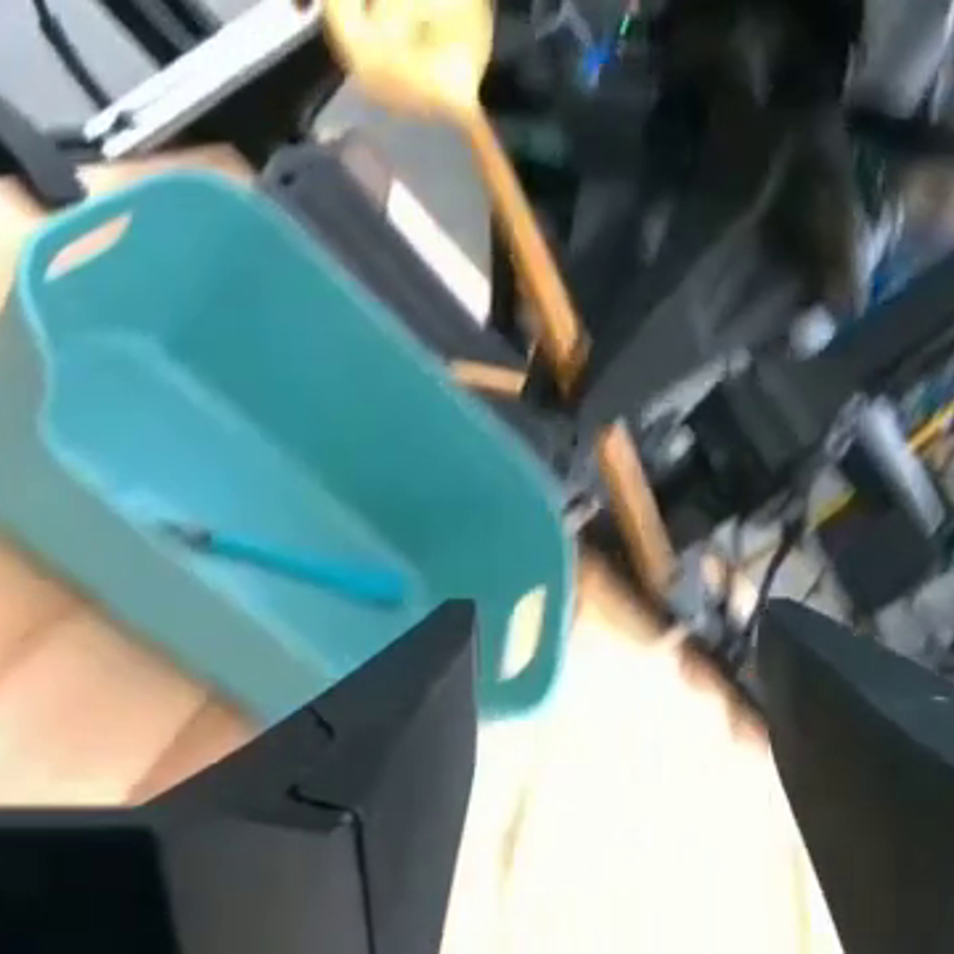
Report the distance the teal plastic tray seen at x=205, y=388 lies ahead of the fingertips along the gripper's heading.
Around 255 millimetres forward.
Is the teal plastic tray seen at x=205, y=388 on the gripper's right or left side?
Left.
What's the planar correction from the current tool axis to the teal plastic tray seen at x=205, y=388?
The gripper should go 156 millimetres left and 34 millimetres down.
